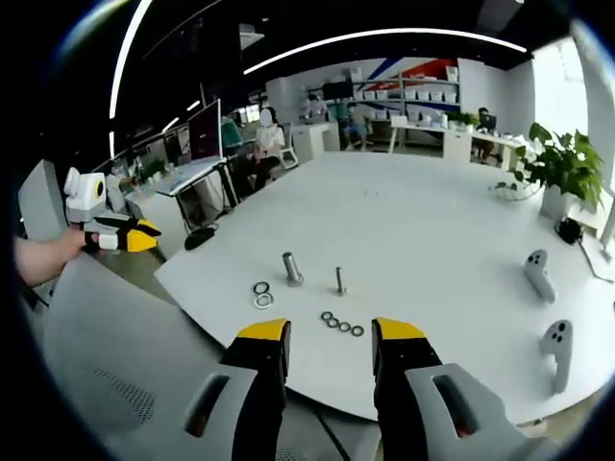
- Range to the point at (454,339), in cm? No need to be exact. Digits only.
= 22
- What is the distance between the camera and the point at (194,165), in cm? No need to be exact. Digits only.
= 75
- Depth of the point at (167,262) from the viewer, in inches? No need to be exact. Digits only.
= 19
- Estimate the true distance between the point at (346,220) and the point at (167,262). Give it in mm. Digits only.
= 550
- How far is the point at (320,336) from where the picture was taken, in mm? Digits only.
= 271
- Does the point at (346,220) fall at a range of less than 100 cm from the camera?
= yes
